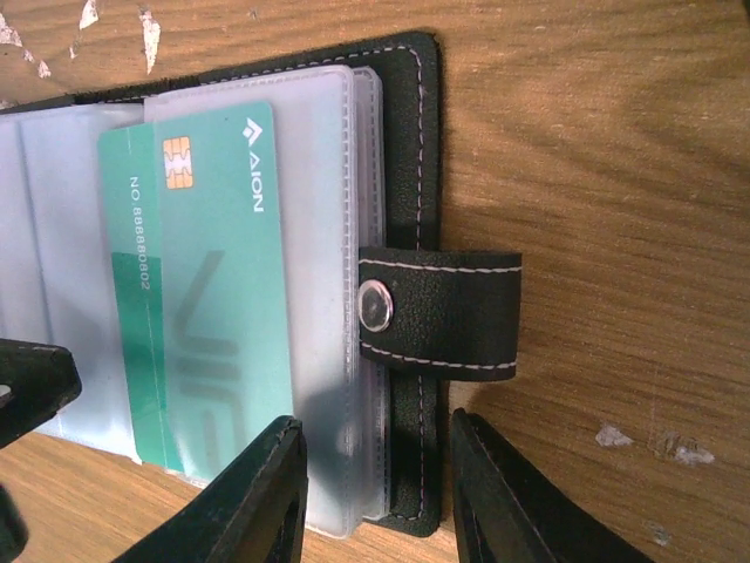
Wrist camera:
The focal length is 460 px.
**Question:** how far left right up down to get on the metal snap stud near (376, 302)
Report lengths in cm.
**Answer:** left by 0.1 / up by 3.2

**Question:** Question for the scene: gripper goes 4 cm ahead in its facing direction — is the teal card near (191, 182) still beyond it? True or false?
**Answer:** false

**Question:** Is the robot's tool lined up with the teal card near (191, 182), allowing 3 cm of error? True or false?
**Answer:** false

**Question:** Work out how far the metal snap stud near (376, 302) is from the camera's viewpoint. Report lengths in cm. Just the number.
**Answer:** 8.3

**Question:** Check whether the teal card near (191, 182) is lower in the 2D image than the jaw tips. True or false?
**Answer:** false

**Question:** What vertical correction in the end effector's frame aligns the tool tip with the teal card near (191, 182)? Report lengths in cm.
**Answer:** up by 4.8

